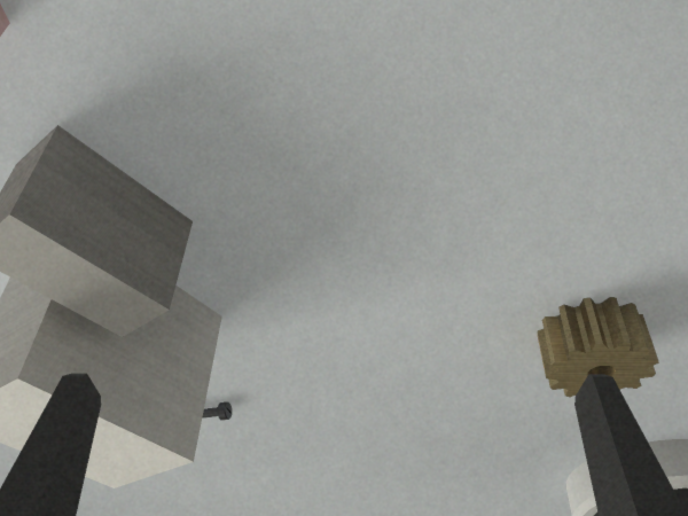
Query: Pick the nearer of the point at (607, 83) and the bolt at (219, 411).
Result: The point at (607, 83).
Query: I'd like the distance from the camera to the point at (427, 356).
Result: 0.245 metres.
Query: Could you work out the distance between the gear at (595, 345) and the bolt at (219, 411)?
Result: 0.156 metres.
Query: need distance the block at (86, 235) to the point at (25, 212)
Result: 0.015 metres.
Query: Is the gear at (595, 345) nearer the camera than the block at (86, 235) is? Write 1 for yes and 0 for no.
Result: 0
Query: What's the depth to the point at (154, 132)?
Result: 0.169 metres.
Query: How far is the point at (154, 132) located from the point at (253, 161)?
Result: 0.027 metres.
